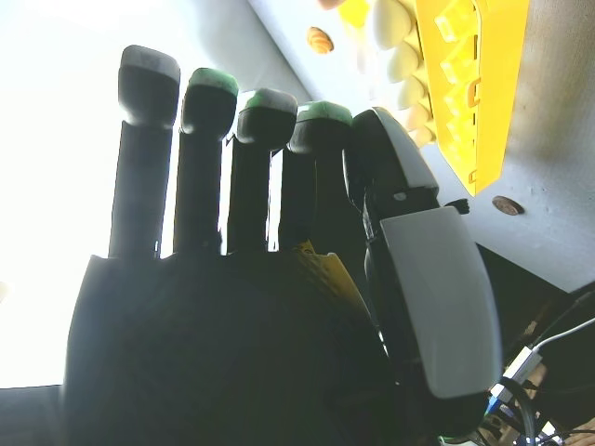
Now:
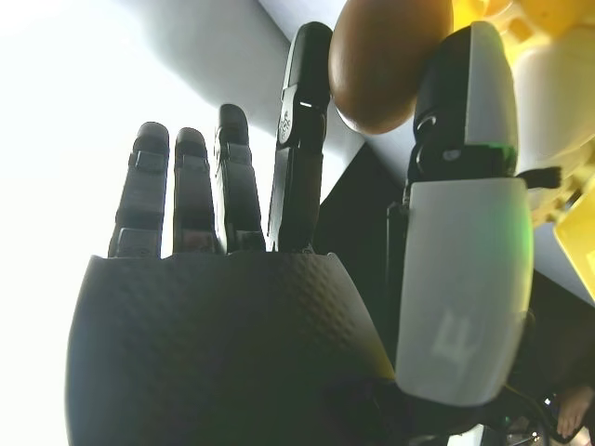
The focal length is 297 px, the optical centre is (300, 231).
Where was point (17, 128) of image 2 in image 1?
[104, 66]
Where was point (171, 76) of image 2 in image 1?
[202, 54]
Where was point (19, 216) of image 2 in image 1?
[89, 127]
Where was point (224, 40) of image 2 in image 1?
[238, 37]
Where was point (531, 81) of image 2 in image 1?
[373, 14]
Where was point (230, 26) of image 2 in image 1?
[243, 29]
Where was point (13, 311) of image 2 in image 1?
[63, 204]
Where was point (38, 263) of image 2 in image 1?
[91, 168]
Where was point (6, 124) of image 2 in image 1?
[99, 61]
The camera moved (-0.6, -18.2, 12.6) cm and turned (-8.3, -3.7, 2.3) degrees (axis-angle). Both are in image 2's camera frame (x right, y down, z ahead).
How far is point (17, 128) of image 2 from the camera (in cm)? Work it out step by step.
In image 1: (104, 66)
Lens distortion: too large to triangulate
Depth ≈ 24.6 cm
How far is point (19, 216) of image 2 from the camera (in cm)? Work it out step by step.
In image 1: (89, 127)
Lens distortion: too large to triangulate
Depth ≈ 28.0 cm
